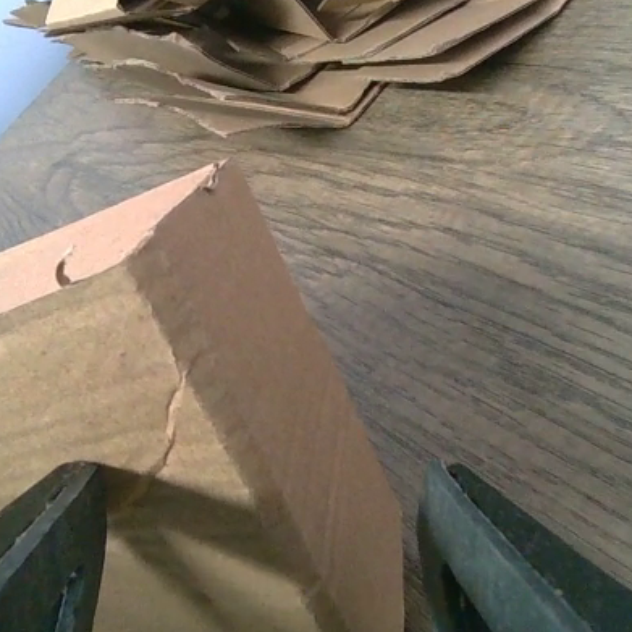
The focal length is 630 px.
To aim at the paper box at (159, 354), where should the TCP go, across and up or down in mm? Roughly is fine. 13 left, 29 up
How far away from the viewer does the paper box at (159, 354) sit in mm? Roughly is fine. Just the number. 79
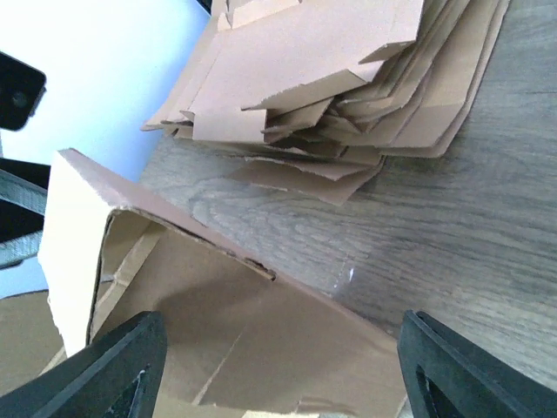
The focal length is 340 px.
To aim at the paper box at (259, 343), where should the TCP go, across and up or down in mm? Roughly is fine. 8 left, 24 down
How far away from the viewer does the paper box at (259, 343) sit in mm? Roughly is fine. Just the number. 122
